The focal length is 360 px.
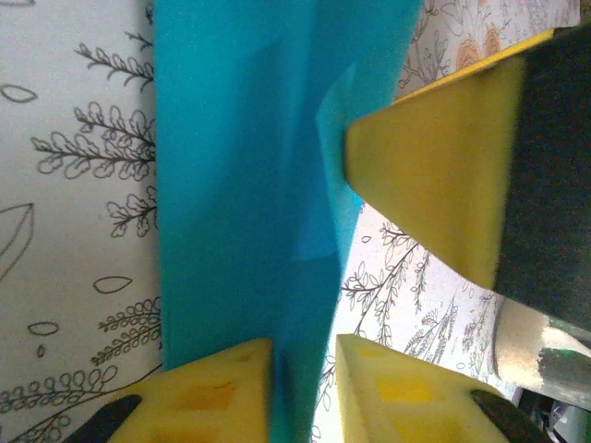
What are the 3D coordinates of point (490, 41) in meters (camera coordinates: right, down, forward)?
(0.115, -0.109, 0.214)

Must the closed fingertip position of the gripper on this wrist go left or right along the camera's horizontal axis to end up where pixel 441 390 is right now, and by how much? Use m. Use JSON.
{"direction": "right", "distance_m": 0.024}

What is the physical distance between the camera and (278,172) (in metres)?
0.093

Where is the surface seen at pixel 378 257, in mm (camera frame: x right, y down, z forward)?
(31, 13, 139)

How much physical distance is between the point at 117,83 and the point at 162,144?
0.014 m

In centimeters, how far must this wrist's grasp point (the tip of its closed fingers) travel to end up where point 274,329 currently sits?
1.0

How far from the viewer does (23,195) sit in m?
0.060

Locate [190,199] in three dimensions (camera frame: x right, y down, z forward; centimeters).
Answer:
(-2.4, -0.5, 7.9)

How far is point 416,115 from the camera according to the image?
2.41 inches

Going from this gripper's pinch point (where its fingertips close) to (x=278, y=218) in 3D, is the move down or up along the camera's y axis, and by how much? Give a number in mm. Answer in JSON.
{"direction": "up", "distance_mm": 35}

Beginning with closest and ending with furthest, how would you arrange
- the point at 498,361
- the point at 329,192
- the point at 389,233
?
the point at 329,192 → the point at 389,233 → the point at 498,361

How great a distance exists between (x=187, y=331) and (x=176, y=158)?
1.52 inches

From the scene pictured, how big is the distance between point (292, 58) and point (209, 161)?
0.116 feet

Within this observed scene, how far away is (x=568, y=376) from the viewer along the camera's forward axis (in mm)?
220

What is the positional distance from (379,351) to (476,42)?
19.3 cm

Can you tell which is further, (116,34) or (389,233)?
(389,233)

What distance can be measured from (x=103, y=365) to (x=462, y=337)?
193 millimetres

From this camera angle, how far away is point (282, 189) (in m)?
0.094

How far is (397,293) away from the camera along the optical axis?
0.151 m

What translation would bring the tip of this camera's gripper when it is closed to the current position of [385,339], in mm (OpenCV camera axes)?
(34, 13, 52)

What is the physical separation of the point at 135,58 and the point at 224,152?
0.026m

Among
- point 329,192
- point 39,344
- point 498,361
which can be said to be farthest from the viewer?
point 498,361

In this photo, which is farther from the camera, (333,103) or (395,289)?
(395,289)

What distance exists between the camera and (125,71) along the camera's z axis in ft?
0.232

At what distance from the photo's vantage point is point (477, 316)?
0.222m

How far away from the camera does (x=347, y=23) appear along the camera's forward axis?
9.8 centimetres
